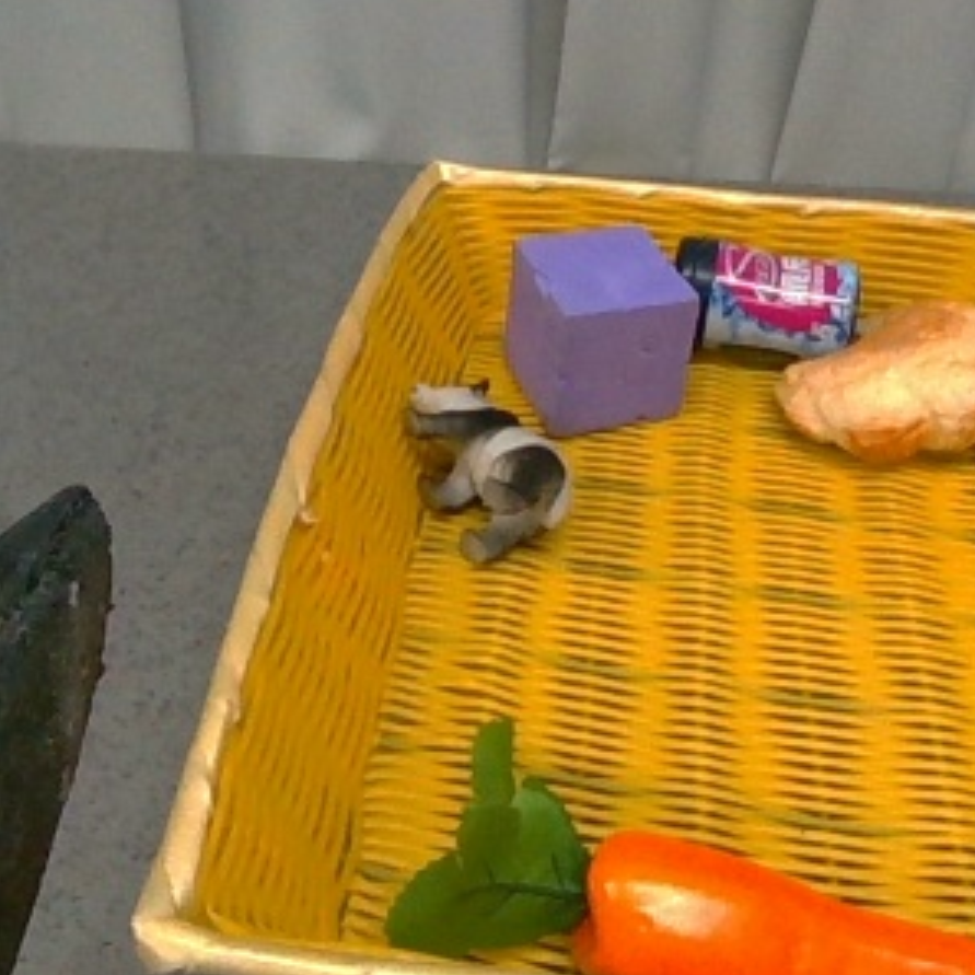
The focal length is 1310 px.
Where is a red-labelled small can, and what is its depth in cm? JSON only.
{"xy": [759, 297], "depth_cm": 55.1}
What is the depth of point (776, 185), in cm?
73.7
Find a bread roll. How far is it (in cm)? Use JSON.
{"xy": [927, 379], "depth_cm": 49.4}
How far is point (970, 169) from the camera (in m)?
0.742
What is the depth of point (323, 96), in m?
0.727
